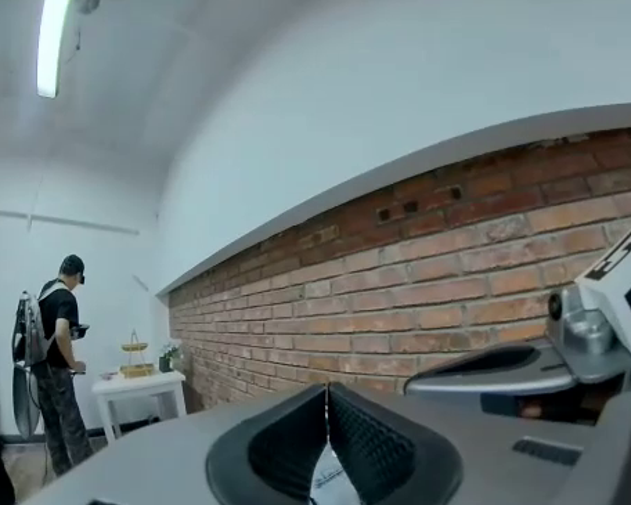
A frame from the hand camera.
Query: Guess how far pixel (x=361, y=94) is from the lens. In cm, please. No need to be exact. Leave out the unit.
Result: 52
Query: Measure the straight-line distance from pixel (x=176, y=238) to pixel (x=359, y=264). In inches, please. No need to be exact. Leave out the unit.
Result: 57
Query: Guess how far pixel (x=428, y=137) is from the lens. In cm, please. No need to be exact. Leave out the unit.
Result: 38
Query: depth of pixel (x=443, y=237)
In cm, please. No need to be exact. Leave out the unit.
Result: 46
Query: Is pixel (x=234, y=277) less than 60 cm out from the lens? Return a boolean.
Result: false
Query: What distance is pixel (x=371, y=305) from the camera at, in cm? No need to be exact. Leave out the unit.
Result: 55
